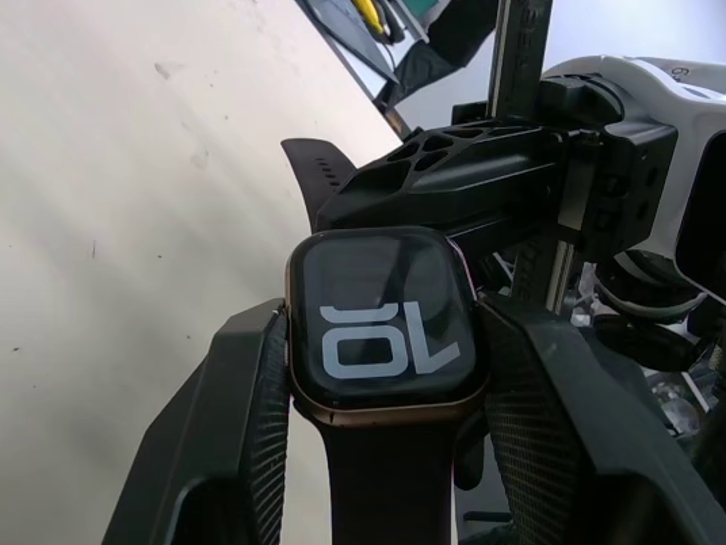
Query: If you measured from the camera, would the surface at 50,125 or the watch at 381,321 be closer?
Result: the watch at 381,321
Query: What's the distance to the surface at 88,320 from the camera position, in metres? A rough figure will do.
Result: approximately 0.16 metres
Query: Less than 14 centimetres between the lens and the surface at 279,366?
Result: yes
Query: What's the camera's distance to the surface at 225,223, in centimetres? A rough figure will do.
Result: approximately 25 centimetres
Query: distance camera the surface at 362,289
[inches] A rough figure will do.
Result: approximately 4 inches
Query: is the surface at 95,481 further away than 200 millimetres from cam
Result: no
